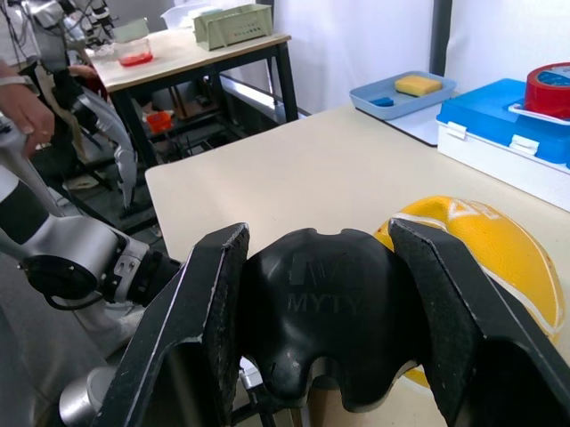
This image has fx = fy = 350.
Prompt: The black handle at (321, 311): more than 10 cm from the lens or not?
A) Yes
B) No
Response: B

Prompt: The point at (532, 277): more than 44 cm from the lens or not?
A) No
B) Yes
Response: A

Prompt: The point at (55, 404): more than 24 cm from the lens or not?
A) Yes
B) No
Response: A

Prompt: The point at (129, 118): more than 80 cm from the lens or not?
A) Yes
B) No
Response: A

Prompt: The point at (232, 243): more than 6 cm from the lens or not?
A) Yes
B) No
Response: A

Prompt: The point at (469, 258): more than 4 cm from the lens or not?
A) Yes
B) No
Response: A

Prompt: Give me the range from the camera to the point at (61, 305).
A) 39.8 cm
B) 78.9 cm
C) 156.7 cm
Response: A

